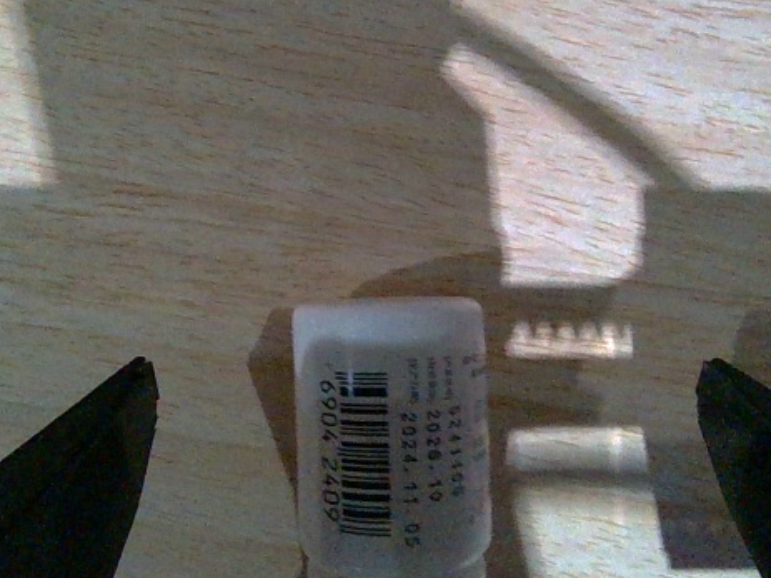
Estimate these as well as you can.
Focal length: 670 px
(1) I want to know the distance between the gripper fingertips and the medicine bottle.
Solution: roughly 0.5 in
